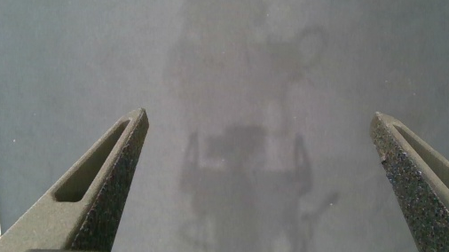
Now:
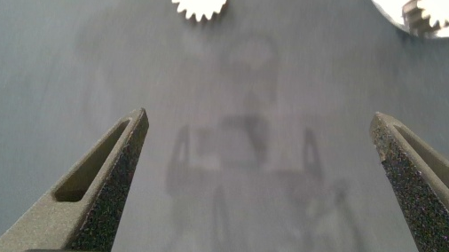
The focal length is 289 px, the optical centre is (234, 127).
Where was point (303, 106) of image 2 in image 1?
[381, 77]
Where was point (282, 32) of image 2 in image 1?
[389, 12]
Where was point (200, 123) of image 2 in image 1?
[296, 56]
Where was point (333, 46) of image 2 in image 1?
[425, 39]
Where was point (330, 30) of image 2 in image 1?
[428, 26]
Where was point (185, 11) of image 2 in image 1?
out of view
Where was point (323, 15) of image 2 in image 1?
[427, 12]
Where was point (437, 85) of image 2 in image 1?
out of view
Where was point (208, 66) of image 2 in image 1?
[321, 15]
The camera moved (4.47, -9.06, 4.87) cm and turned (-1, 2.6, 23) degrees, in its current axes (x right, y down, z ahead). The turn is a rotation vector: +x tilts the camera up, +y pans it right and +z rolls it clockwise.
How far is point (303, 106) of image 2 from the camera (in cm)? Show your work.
Same point in image 1: (381, 77)
Lens distortion: small
With the camera's turn undone = (381, 77) rotated by (1, -2.6, -23) degrees = (334, 23)
Disparity in y = 23 - 106 = -83 px
Pixels from centre = 23 - 127 = -104 px
Depth = (focal length · move down - pixels from centre · move ahead) / disparity = (289 · (-9.06) - (-104) · 4.87) / (-83) = (-2618.34 - (-506.48)) / (-83) = -2111.86 / (-83) = 25.4 cm
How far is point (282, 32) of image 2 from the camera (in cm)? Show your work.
Same point in image 1: (389, 12)
Lens distortion: small
With the camera's turn undone = (389, 12) rotated by (1, -2.6, -23) degrees = (317, -40)
Disparity in y = -40 - 32 = -72 px
Pixels from centre = -40 - 127 = -167 px
Depth = (focal length · move down - pixels from centre · move ahead) / disparity = (289 · (-9.06) - (-167) · 4.87) / (-72) = (-2618.34 - (-813.29)) / (-72) = -1805.05 / (-72) = 25.1 cm
